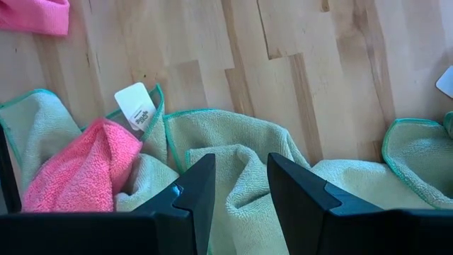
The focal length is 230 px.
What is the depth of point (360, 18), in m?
0.288
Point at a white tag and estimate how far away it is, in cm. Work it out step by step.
Position in the image: (136, 105)
Edge pixels: (127, 87), (147, 126)
Apparent size = √((147 - 127)² + (126 - 87)²) = 44 px
Actual size ≈ 5.1 cm
Distance from the camera = focal length × actual size / apparent size = 230 × 5.1 / 44 = 26.7 cm
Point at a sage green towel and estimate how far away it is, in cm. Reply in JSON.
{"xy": [241, 152], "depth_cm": 27.0}
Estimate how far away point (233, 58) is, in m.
0.295
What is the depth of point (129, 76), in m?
0.300
